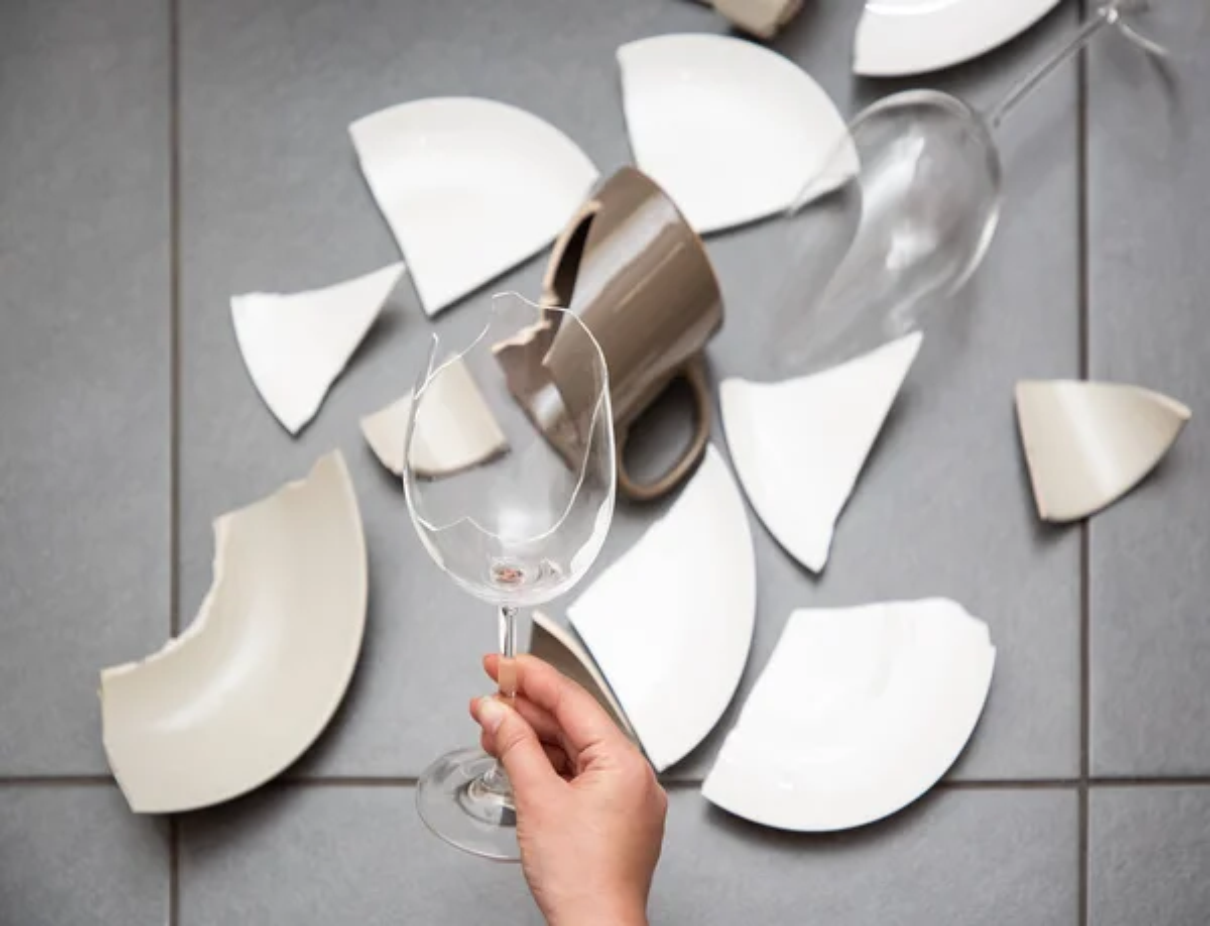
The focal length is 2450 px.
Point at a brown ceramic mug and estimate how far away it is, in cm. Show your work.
Pixel: (640, 305)
Opposite edges: (616, 176), (676, 483)
Size in pixels = sqrt((676 - 616)**2 + (483 - 176)**2) = 313 px
Real size ~ 12.0 cm
Depth = focal length * real size / size in pixels = 2450 * 12.0 / 313 = 93.9 cm
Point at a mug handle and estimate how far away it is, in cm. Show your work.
Pixel: (690, 452)
Opposite edges: (638, 501), (704, 364)
Size in pixels = sqrt((704 - 638)**2 + (501 - 364)**2) = 152 px
Real size ~ 6.0 cm
Depth = focal length * real size / size in pixels = 2450 * 6.0 / 152 = 96.7 cm
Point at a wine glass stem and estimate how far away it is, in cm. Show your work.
Pixel: (505, 692)
Opposite edges: (499, 795), (511, 606)
Size in pixels = sqrt((511 - 499)**2 + (795 - 606)**2) = 189 px
Real size ~ 6.9 cm
Depth = focal length * real size / size in pixels = 2450 * 6.9 / 189 = 89.4 cm
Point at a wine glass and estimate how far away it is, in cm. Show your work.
Pixel: (509, 507)
Opposite edges: (468, 850), (529, 305)
Size in pixels = sqrt((529 - 468)**2 + (850 - 305)**2) = 548 px
Real size ~ 19.5 cm
Depth = focal length * real size / size in pixels = 2450 * 19.5 / 548 = 87.2 cm
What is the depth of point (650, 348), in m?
0.94
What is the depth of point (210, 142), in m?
0.99
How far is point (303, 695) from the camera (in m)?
0.96
